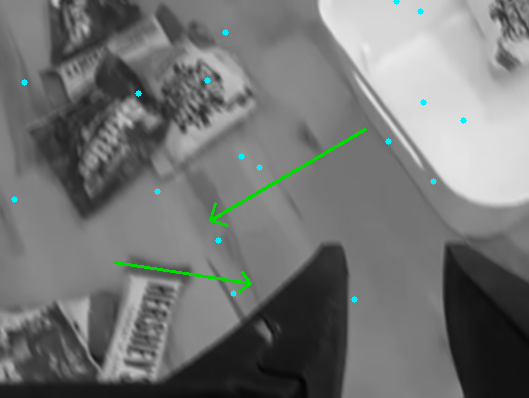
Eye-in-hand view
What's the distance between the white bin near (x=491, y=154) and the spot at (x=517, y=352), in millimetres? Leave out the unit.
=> 226
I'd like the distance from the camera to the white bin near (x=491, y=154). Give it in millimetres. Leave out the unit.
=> 271
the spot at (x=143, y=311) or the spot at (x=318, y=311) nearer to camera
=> spot at (x=318, y=311)
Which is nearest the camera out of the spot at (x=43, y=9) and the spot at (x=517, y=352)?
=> spot at (x=517, y=352)
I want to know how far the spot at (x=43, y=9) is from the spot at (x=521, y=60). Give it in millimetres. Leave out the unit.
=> 323
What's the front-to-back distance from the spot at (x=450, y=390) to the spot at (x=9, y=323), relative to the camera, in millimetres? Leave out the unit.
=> 58
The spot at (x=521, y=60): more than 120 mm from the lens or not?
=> Yes
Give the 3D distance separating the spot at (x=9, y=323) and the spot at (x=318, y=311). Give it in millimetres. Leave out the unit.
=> 271
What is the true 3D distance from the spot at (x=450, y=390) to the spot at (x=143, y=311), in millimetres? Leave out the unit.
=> 156
